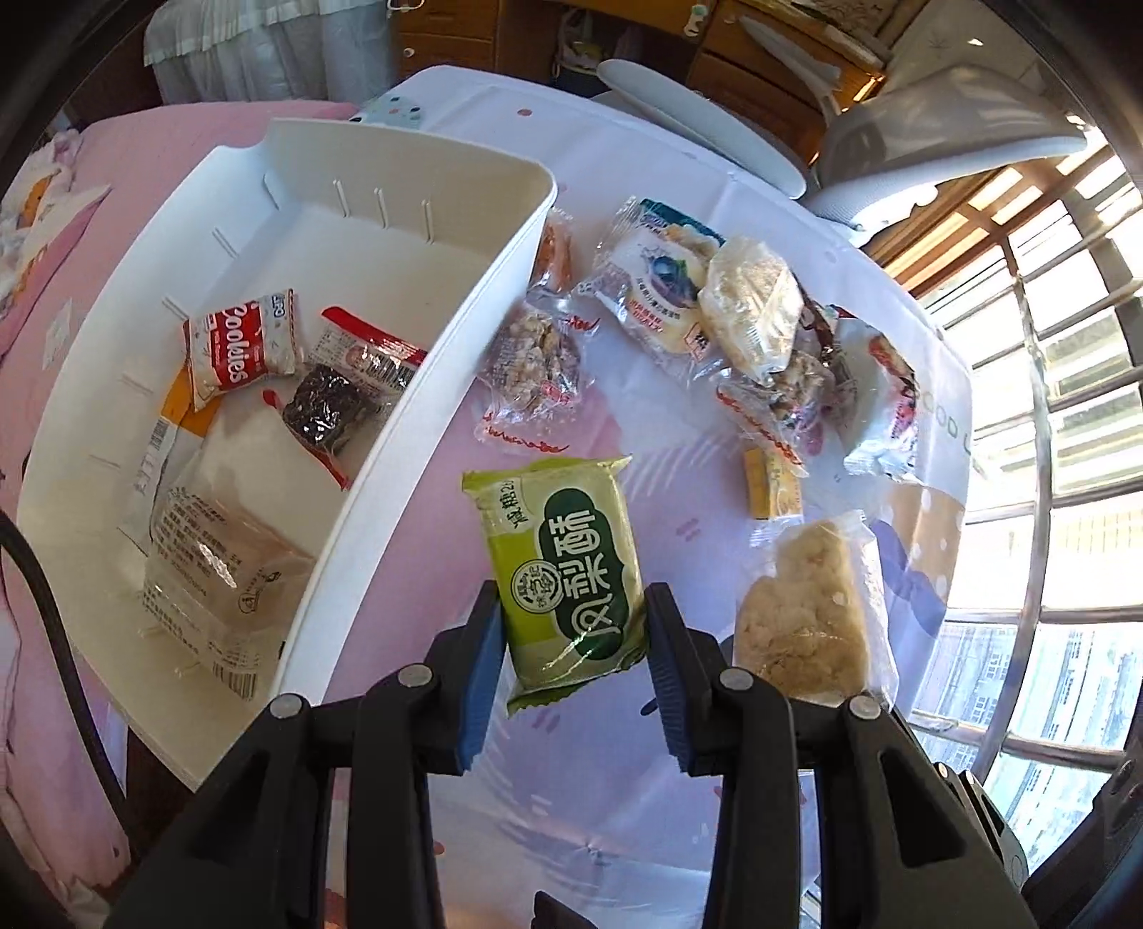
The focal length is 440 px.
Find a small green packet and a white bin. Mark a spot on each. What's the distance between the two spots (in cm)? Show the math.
Small green packet: pixel (557, 527), depth ≈ 11.3 cm
White bin: pixel (414, 230), depth ≈ 23.8 cm
Gap in the image plane ≈ 20.1 cm
Depth gap = 23.8 − 11.3 = 12.5 cm
Straight-line distance = √(gap in the image plane² + depth gap²) = √(20.1² + 12.5²) = 23.7 cm
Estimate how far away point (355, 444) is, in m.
0.208
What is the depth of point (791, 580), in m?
0.163
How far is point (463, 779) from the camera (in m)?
0.194
